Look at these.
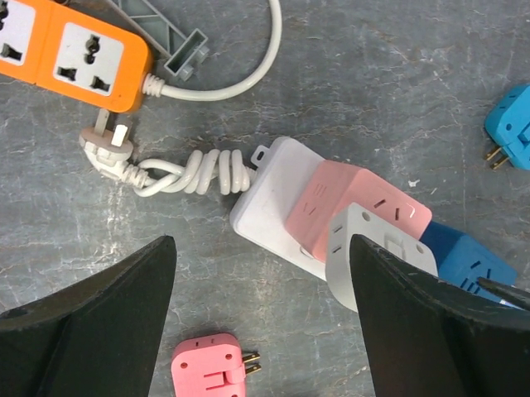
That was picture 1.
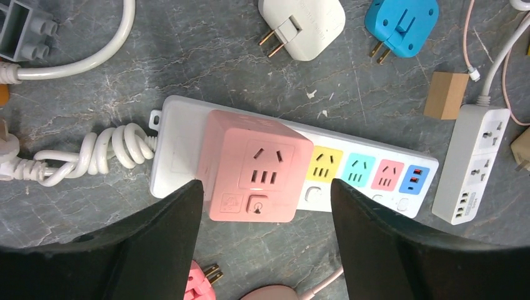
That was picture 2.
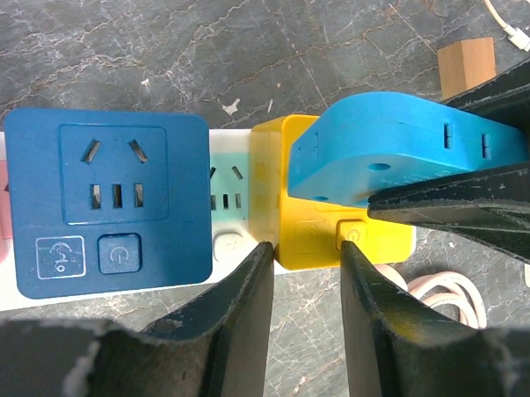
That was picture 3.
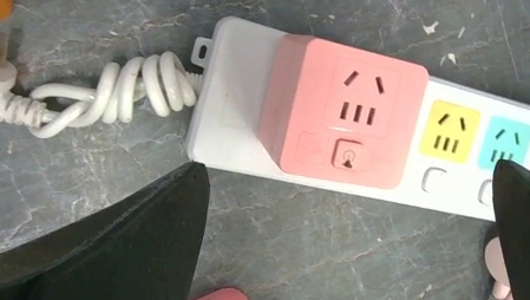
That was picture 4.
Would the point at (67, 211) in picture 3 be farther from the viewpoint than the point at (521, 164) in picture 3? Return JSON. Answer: {"value": true}
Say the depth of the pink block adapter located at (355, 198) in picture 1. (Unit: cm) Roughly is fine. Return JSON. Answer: {"value_cm": 20}
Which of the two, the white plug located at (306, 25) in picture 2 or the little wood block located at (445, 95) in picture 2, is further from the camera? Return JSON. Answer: {"value": "little wood block"}
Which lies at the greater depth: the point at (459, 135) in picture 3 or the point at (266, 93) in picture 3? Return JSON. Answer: {"value": "point at (266, 93) in picture 3"}
